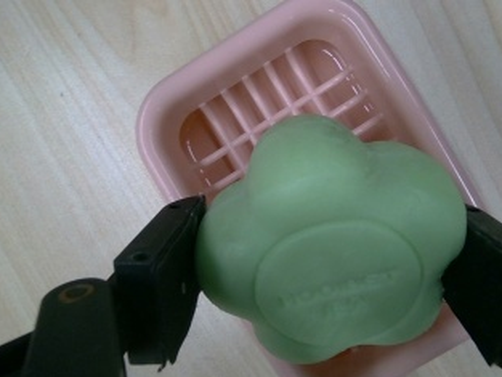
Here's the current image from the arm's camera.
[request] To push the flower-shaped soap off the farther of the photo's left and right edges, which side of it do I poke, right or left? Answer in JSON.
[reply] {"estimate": "right"}
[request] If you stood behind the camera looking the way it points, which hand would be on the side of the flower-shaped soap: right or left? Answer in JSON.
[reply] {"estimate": "right"}
